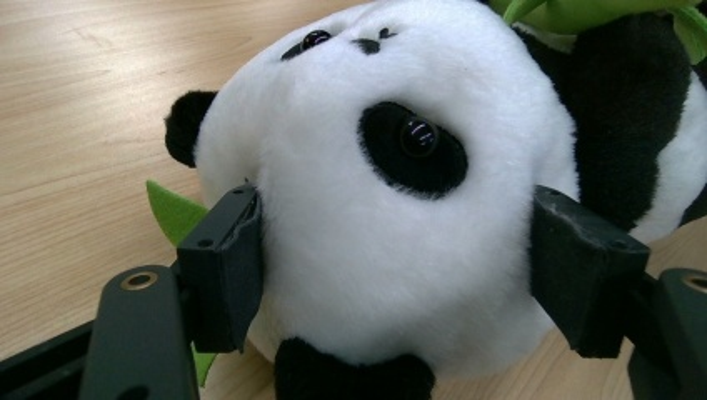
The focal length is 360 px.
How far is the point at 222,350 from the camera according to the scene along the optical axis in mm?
73

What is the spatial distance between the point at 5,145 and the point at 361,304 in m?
0.19

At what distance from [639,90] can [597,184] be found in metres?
0.03

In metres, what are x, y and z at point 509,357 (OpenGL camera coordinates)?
(0.039, -0.039, -0.090)

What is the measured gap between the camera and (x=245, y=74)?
106 mm

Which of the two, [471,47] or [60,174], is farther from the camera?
[60,174]

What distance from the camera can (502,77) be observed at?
0.09 metres

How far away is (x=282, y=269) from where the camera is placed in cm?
8.5

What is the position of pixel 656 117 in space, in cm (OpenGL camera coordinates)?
(8.8, 2.4, -10.5)

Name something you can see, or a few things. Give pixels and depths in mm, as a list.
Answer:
- flat green felt leaf (175, 214): 139 mm

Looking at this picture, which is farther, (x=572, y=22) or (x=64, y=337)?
(x=572, y=22)

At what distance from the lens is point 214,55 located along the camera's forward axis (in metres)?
0.24

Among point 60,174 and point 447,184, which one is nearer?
point 447,184

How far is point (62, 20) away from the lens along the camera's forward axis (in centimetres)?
23.3

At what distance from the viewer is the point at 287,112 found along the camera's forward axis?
0.295 ft

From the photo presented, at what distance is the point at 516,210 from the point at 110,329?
8.1 centimetres

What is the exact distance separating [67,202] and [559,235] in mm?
187

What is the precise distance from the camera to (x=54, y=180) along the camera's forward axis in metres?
0.16
